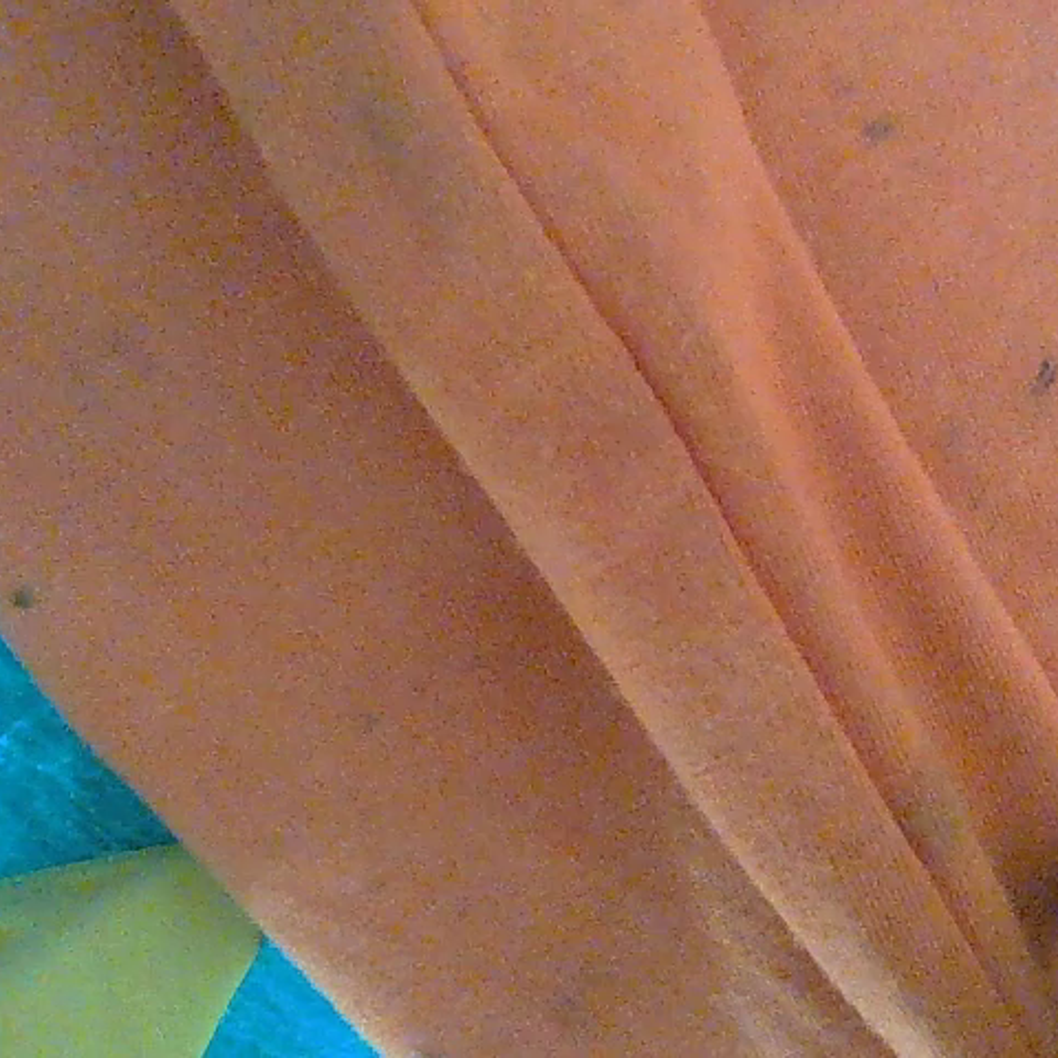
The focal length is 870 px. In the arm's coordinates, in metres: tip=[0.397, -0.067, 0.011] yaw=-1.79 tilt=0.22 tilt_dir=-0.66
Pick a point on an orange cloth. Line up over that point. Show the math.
Orange cloth: at (607, 441)
Spot straight below the gripper: (650, 851)
Error right in the picture: about -0.003 m
Error up in the picture: about 0.045 m
Picture right, in the arm's axes = (cos(yaw), sin(yaw)) = (cos(-1.79), sin(-1.79)) = (-0.217, -0.976)
Picture up, in the arm's axes = (-sin(yaw), cos(yaw)) = (0.976, -0.217)
Move = error right * picture right + error up * picture up = -0.003 * (-0.217, -0.976) + 0.045 * (0.976, -0.217) = (0.045, -0.007) m
Goal = tip + move = (0.397, -0.067) + (0.045, -0.007) = (0.442, -0.074) m
Distance to move = sqrt(0.045^2 + (-0.007)^2) = 0.046 m
Lined up to begin with (within 0.02 m)? 0.046 >= 0.02, so no
